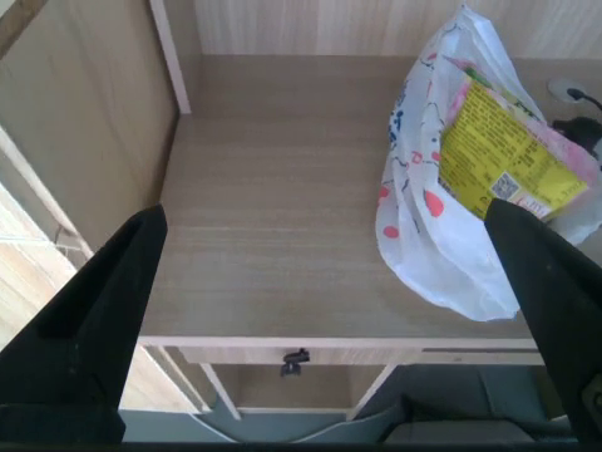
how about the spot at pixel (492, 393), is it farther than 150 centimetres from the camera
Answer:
No
